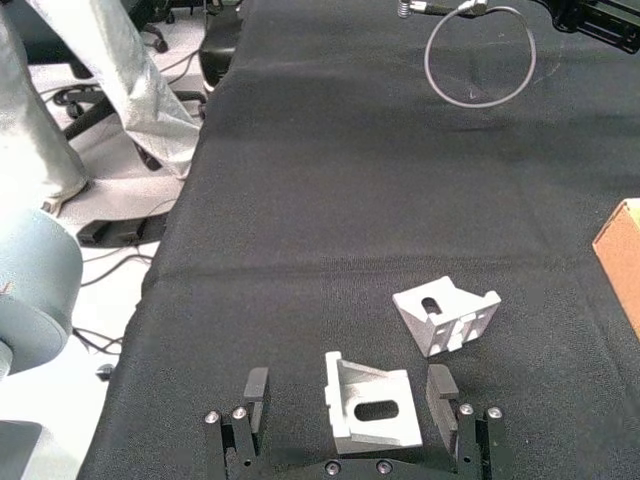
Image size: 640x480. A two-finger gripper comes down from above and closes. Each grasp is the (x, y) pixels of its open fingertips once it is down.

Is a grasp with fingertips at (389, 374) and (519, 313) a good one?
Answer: Yes

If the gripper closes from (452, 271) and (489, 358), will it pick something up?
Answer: Yes

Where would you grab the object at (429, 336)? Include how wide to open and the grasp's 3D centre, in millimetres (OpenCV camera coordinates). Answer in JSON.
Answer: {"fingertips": [[423, 282], [462, 364]], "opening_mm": 49, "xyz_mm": [65, 42, 209]}

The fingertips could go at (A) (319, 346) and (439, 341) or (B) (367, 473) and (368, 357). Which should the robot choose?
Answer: B

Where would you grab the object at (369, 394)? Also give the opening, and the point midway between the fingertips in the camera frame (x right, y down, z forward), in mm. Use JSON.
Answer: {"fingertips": [[351, 356], [360, 475]], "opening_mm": 53, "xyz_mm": [17, 79, 183]}

